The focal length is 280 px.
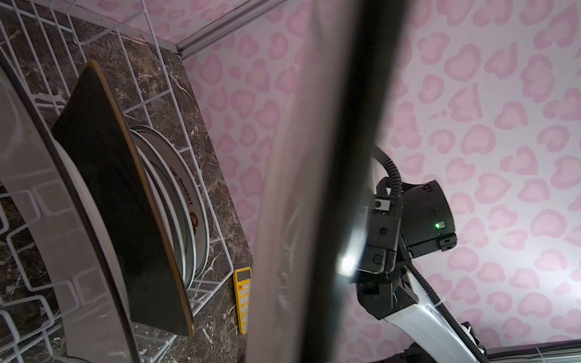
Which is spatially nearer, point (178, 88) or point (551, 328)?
point (178, 88)

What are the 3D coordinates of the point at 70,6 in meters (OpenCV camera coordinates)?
(-0.338, -0.249, 0.432)

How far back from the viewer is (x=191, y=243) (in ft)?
0.921

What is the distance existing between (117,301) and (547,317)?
103.0 cm

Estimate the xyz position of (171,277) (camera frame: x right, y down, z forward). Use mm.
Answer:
(-88, 66, 196)

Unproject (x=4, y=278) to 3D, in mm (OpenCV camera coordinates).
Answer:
(-287, 91, 255)

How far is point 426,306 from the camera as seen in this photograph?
1.189ft

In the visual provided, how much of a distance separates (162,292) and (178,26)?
655 millimetres

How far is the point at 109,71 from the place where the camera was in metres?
0.480

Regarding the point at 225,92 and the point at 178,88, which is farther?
the point at 225,92

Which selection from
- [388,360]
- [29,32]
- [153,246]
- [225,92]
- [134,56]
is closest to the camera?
[153,246]

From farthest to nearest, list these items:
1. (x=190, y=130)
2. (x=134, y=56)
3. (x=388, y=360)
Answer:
(x=190, y=130)
(x=134, y=56)
(x=388, y=360)

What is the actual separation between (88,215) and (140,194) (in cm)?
6.1

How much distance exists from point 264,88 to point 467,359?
26.97 inches

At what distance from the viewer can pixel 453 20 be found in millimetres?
681

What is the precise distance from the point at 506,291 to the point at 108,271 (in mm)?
952

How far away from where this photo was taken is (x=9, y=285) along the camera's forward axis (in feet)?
0.842

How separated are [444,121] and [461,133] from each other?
51 millimetres

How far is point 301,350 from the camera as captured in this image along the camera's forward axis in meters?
0.061

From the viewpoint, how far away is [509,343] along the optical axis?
79.6cm

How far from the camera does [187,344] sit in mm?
460

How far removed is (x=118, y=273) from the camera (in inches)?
5.57
